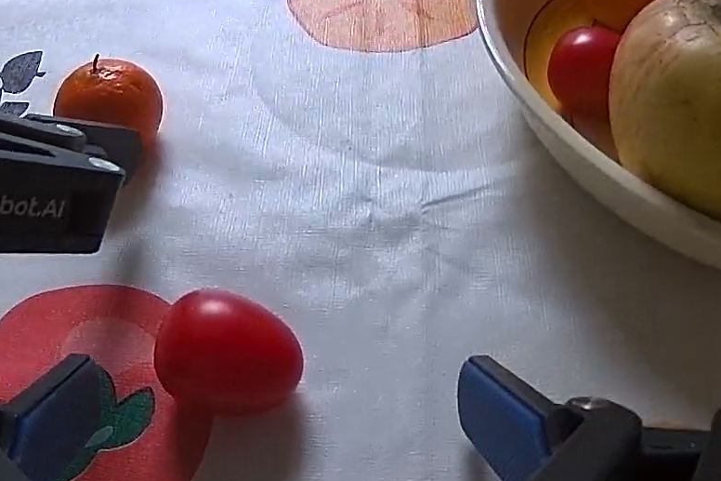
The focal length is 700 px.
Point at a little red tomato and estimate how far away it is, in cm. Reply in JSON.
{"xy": [227, 351], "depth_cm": 15.7}
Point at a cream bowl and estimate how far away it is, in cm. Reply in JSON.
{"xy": [589, 169], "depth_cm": 17.1}
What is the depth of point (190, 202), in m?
0.218
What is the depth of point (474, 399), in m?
0.124
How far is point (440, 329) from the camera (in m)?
0.178
